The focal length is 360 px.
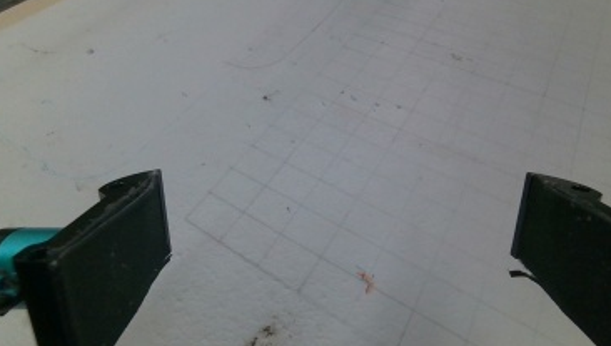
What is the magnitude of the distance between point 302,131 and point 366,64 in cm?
8.1

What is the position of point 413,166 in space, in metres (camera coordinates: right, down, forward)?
(0.062, -0.004, 0.210)

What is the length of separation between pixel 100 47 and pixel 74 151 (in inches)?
4.39

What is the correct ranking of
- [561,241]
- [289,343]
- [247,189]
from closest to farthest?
[561,241] → [289,343] → [247,189]

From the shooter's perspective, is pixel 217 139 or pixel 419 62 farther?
pixel 419 62

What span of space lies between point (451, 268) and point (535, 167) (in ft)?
0.284

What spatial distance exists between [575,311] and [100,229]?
0.097 metres

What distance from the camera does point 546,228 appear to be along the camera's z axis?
84 millimetres

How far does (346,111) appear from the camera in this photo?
9.37 inches

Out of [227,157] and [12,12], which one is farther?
[12,12]

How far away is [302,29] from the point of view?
0.297 m

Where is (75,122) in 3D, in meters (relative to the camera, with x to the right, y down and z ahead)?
(-0.151, -0.033, 0.236)

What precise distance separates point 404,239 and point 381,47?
163mm

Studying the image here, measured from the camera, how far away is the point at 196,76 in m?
0.263

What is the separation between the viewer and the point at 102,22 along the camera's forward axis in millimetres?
309

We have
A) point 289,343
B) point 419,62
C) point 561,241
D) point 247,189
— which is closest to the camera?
point 561,241

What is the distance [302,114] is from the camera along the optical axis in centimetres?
23.7

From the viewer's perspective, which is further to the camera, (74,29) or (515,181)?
(74,29)

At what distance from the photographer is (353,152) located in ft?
0.711

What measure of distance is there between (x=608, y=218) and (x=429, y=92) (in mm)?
191

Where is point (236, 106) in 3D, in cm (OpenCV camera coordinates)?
(-4.7, -4.5, 24.3)

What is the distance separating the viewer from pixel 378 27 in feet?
0.971

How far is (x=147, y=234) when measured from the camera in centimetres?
8.3
